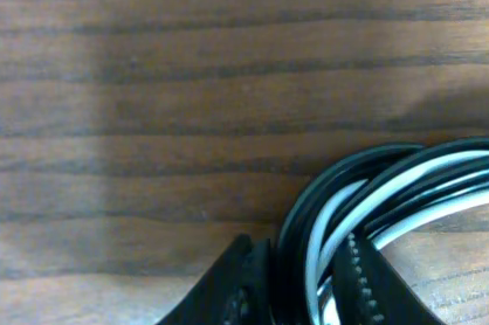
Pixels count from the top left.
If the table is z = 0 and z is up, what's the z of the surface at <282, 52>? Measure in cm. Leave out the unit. 0.0
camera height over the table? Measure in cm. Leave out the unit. 9.8
